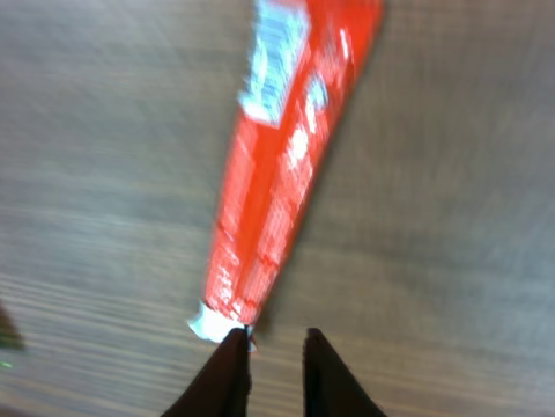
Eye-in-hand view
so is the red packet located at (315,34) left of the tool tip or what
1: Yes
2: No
2
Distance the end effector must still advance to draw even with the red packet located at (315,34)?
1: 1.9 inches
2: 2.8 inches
1
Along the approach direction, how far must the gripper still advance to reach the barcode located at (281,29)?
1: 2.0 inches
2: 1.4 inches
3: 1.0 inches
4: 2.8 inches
1
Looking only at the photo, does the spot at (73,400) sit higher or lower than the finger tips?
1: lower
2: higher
1
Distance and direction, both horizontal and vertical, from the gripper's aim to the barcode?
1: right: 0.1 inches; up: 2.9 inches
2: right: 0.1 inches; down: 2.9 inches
1
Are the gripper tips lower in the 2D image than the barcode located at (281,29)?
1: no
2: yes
2
